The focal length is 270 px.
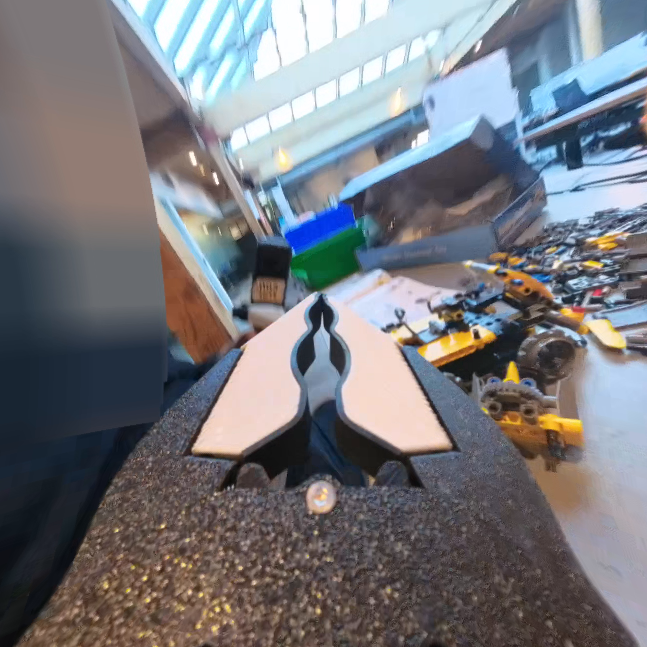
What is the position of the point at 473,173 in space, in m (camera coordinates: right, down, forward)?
(0.271, -0.271, 0.491)

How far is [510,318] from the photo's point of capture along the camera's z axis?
22.0cm

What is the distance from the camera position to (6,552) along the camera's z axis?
118mm

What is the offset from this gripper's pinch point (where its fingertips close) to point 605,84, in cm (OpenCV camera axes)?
(315.2, -266.2, 288.6)

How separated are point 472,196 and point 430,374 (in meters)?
0.615

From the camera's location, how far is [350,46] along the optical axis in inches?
169.97

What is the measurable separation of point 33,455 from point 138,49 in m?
4.402

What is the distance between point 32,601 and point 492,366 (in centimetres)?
28.6

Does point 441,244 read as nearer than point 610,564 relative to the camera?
No

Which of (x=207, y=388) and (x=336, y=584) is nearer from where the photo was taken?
(x=336, y=584)

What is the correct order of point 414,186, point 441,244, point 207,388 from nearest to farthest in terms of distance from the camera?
point 207,388, point 441,244, point 414,186

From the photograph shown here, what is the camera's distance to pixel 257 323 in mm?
237

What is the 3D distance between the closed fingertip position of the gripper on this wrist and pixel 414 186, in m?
0.545

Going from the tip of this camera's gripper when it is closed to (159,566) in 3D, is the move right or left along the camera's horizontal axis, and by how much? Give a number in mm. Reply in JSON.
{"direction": "left", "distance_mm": 25}

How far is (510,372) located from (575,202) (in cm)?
54.0

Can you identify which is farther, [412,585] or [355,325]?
[355,325]

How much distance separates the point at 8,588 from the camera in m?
0.113

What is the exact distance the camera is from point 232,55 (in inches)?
165.98

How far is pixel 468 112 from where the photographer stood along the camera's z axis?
270.6 cm

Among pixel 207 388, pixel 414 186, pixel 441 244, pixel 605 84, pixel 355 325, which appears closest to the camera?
pixel 207 388

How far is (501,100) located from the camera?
8.844ft

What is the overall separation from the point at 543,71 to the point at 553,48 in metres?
0.288

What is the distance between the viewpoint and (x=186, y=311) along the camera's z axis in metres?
1.013

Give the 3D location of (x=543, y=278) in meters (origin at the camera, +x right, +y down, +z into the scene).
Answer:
(0.254, -0.051, 0.313)

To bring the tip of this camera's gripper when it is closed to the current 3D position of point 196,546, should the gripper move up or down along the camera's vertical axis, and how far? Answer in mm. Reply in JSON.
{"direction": "down", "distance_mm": 51}

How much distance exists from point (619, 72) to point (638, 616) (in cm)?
521.3

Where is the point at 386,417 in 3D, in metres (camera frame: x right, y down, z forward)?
(0.017, 0.025, 0.072)
